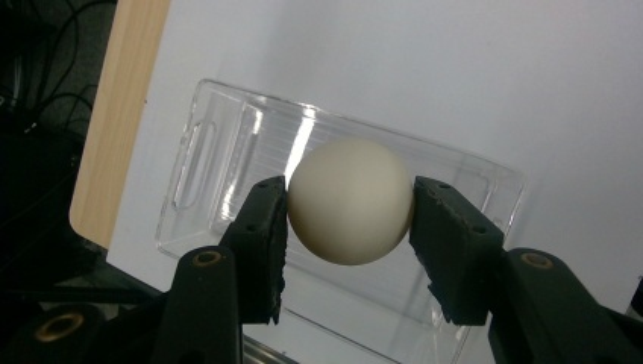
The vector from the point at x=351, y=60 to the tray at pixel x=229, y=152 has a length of one hundred sixty-one millimetres.
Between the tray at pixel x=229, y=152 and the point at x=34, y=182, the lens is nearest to the tray at pixel x=229, y=152.
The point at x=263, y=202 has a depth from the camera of eighty-eight millimetres.
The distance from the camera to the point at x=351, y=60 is three hundred twenty-three millimetres.
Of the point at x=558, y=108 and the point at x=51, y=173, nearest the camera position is the point at x=558, y=108.
